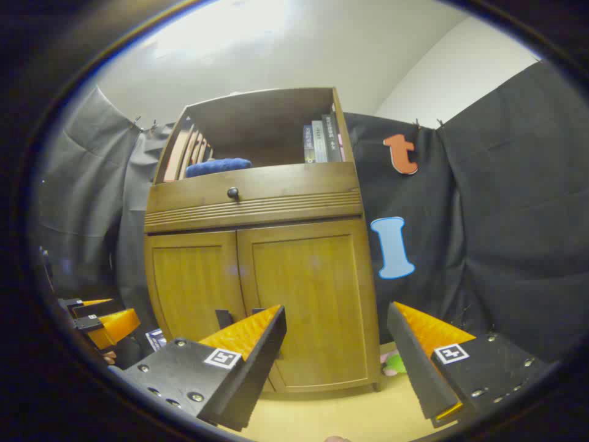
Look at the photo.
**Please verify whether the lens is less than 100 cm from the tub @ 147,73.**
This photo doesn't show any tub.

**How far apart are the surface at 454,107 and the surface at 305,167 in real space, point to point? Reply in plain English.**
The real-world distance between the surface at 454,107 and the surface at 305,167 is approximately 138.0 cm.

**How far away does the surface at 389,266 sit from the point where this was shot? Reply in plain English.**
The depth of the surface at 389,266 is 74.0 cm.

